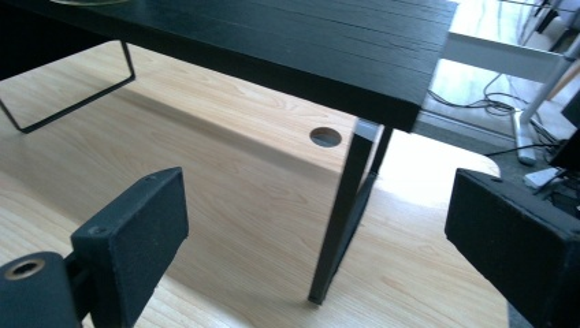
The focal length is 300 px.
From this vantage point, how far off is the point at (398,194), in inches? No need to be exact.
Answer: 15 in
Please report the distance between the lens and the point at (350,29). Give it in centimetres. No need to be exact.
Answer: 19 cm
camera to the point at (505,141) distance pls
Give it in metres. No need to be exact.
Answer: 1.53 m
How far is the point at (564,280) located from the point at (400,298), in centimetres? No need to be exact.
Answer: 26 cm
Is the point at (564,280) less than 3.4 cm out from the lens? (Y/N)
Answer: N
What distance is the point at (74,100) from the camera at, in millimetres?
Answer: 487 mm
